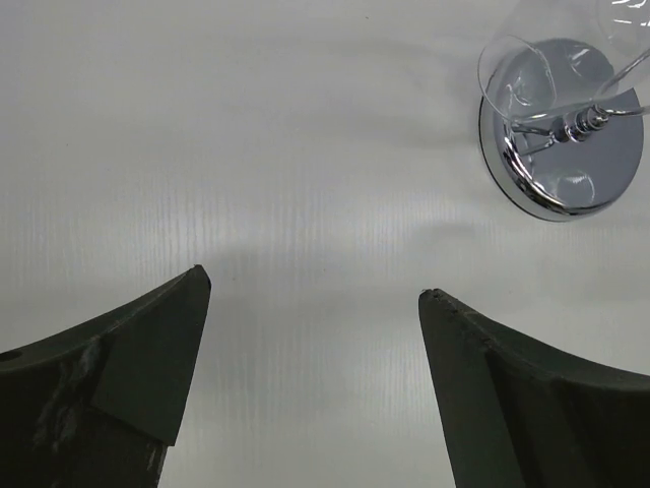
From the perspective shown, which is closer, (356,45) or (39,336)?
(39,336)

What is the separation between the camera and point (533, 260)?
318 millimetres

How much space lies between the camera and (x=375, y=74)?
288 millimetres

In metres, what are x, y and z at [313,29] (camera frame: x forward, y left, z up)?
(0.277, 0.010, 0.154)

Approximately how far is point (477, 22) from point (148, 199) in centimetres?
28.2

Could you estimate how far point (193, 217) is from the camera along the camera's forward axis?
25.3 cm

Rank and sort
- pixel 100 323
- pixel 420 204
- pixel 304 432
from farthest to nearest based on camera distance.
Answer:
1. pixel 420 204
2. pixel 304 432
3. pixel 100 323

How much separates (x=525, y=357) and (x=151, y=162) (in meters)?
0.24

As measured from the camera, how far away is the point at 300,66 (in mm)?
274

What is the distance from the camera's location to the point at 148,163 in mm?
247

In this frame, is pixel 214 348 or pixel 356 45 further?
pixel 356 45

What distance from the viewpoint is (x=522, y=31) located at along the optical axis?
1.054ft

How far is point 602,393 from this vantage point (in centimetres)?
5.6

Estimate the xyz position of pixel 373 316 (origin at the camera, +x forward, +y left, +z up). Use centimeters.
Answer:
(28.2, -3.2, -4.8)

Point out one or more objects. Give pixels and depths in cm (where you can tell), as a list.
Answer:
- wine glass rack [584,173]
- bare table [254,132]: 26.4 cm
- clear wine glass [516,81]

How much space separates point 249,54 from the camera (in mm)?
265

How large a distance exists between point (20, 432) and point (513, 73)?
0.34 m

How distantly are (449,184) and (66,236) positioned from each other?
260 mm
